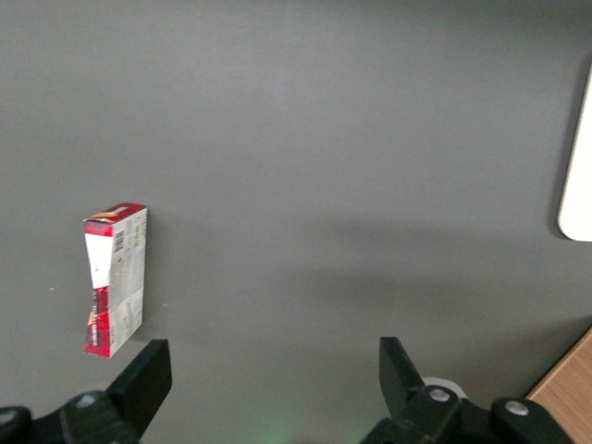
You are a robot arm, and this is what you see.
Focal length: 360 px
The camera sees the point at [326, 50] at a depth of 19.2 inches.
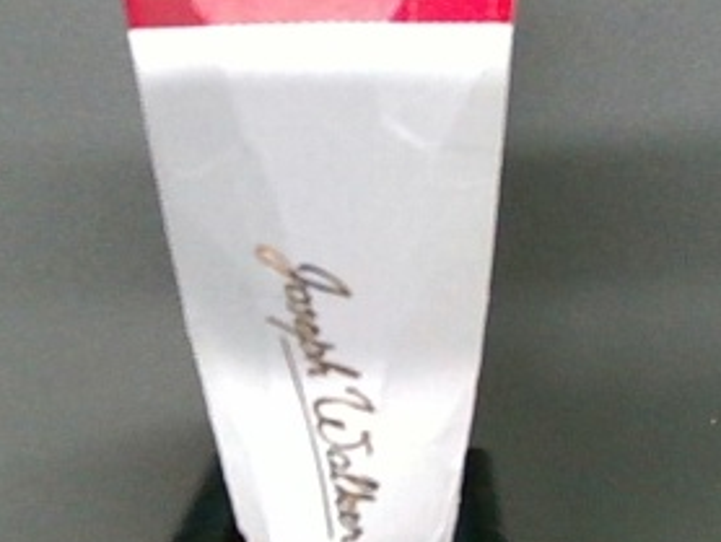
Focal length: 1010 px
The camera sees the point at [636, 58] at a depth of 7.9 inches.
